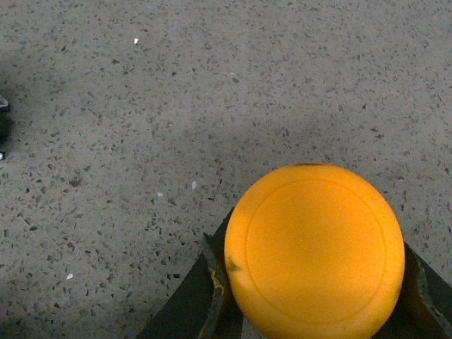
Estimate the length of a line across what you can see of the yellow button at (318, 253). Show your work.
Real size ≈ 3.8 cm
Edge pixels: (225, 253), (403, 253)
Size in the image = 403 − 225 = 178 px
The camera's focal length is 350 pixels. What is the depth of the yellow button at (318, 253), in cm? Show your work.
Depth = focal length × real size ÷ size in the image = 350 × 3.8 ÷ 178 = 7.5 cm
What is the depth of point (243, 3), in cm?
20.3
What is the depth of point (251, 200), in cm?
7.6
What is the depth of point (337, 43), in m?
0.20
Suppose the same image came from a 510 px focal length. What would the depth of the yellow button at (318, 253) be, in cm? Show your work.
Depth = focal length × real size ÷ size in the image = 510 × 3.8 ÷ 178 = 10.9 cm
